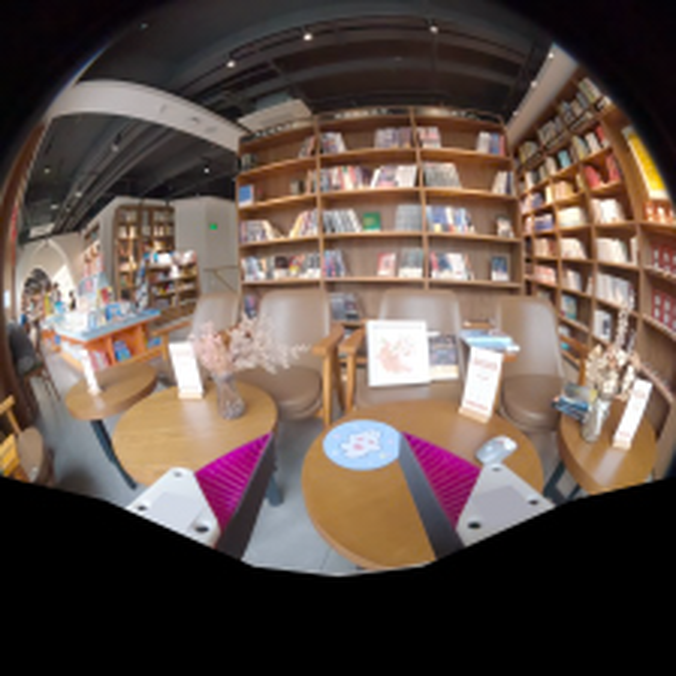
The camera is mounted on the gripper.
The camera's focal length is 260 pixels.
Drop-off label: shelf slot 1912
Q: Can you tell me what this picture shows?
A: It shows a bookshop-like seating area with round wooden tables, brown chairs and tall shelves of books, seen past a gripper with magenta ridged fingers.
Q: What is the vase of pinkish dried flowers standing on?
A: It is standing on a round wooden table on the left.
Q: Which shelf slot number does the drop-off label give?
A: The label gives shelf slot 1912.
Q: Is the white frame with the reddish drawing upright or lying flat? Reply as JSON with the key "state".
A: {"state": "upright"}
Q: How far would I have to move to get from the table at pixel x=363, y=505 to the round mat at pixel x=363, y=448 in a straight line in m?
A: 0.18
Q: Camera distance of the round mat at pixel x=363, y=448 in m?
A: 0.61
